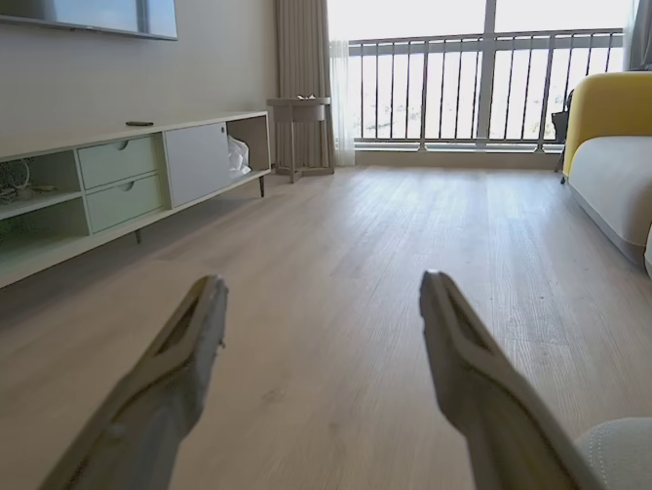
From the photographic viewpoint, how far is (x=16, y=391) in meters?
1.10

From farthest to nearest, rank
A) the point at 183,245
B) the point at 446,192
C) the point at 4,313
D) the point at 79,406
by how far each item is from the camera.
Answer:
the point at 446,192
the point at 183,245
the point at 4,313
the point at 79,406

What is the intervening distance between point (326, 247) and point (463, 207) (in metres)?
0.81

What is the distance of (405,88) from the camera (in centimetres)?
344.7

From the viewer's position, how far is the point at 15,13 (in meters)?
1.49

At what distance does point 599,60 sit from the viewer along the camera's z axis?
9.673 feet

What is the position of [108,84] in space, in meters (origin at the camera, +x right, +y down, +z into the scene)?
(-0.927, -0.683, 2.004)

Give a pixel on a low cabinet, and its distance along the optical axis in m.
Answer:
(86, 189), 1.520 m

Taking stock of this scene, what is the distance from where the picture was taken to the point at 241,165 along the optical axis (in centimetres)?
245.1

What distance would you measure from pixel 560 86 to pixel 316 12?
1.70 m

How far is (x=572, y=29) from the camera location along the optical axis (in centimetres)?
293.9

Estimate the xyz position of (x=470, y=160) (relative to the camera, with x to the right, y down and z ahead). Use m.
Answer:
(0.986, -0.576, 3.296)

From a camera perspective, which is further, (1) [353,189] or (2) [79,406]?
(1) [353,189]

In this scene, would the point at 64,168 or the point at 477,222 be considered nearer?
the point at 64,168

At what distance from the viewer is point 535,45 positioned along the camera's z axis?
10.056 ft

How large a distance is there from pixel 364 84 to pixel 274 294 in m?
2.47

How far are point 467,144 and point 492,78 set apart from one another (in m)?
0.47

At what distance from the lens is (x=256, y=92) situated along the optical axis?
3235 millimetres
